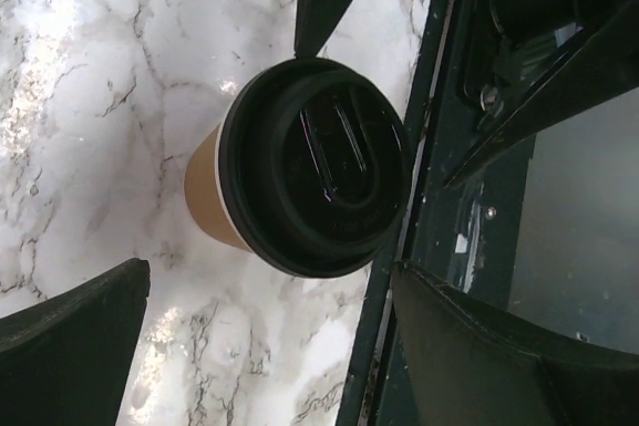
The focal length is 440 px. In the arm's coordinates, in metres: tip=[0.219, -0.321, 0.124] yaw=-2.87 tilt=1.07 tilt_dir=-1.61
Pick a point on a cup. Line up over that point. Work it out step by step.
Cup: at (300, 183)
Going straight down, the gripper lands at: (182, 268)
Gap right in the picture ≈ 0.011 m
Gap up in the picture ≈ 0.031 m
Picture right, in the arm's axes = (cos(yaw), sin(yaw)) = (cos(-2.87), sin(-2.87)) = (-0.963, -0.268)
Picture up, in the arm's axes = (-sin(yaw), cos(yaw)) = (0.268, -0.963)
Move = gap right * picture right + gap up * picture up = 0.011 * (-0.963, -0.268) + 0.031 * (0.268, -0.963) = (-0.002, -0.033) m
New position = tip + move = (0.219, -0.321) + (-0.002, -0.033) = (0.217, -0.354) m
Length of the move = sqrt((-0.002)^2 + (-0.033)^2) = 0.033 m
Lined up before moving (within 0.02 m)? 0.033 >= 0.02, so no
